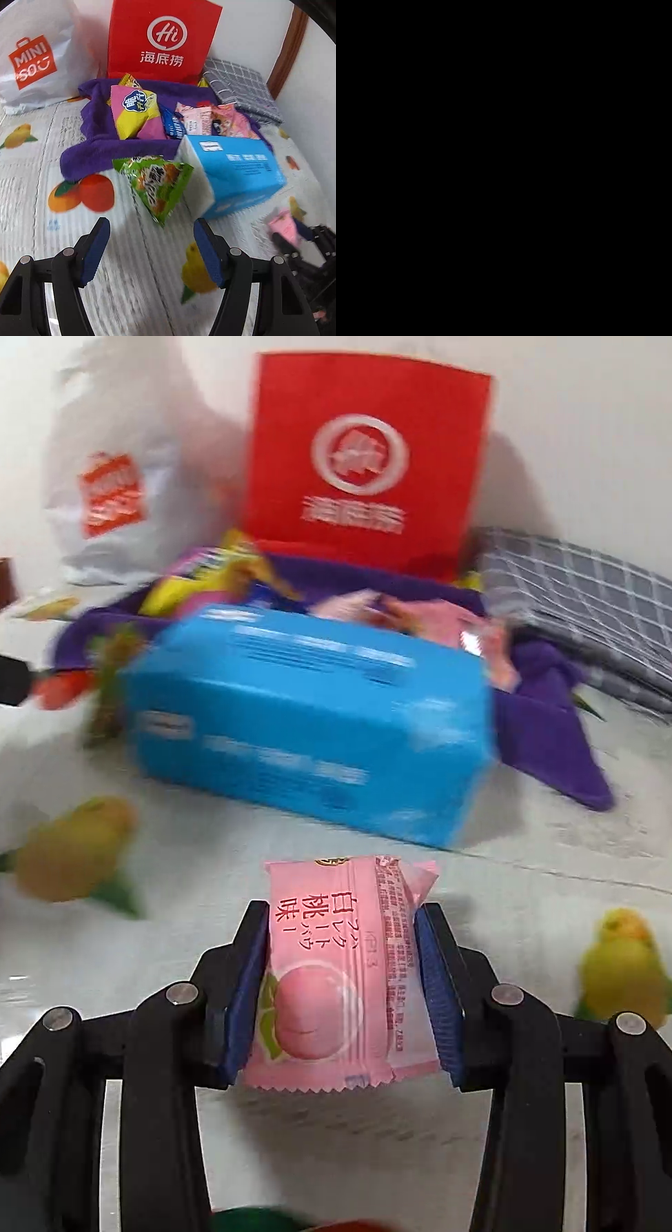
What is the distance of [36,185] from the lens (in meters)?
0.149

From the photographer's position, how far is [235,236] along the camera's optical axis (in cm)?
18.0

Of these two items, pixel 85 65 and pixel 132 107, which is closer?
pixel 132 107

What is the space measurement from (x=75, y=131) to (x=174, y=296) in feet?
0.861

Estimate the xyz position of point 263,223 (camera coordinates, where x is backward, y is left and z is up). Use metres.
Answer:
(-0.203, -0.150, -0.081)

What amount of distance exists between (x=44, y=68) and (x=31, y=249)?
0.291 m

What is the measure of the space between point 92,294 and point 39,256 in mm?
68

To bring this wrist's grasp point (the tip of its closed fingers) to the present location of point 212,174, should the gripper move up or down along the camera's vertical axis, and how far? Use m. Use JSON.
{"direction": "up", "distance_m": 0.039}

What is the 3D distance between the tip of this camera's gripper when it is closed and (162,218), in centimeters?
3.5

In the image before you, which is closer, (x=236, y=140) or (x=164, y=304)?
(x=164, y=304)

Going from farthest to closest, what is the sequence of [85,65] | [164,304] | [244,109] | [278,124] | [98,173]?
1. [278,124]
2. [244,109]
3. [85,65]
4. [98,173]
5. [164,304]

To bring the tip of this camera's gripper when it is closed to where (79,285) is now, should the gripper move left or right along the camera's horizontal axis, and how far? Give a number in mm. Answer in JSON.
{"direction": "left", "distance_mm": 27}

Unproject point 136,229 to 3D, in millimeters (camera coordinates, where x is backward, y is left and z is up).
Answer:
(-157, 33, -65)

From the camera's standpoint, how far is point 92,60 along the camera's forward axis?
0.250 m

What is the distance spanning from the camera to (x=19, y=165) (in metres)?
0.155

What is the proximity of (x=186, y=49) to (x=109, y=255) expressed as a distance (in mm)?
397

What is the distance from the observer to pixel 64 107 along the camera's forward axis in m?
0.250

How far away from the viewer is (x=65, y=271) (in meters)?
0.049

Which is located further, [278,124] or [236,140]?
[278,124]

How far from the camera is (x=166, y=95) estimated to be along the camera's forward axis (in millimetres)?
340

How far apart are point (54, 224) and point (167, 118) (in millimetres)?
203

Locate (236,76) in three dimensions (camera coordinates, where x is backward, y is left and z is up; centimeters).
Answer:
(-44.4, -24.1, 31.2)

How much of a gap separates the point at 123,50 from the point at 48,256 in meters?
0.363

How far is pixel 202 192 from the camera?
0.156 m

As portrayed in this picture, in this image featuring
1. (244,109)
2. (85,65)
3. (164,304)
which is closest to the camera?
(164,304)

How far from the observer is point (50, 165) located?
0.172 metres

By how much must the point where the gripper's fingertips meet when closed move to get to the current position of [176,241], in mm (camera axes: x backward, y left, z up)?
(-33, -24, -35)
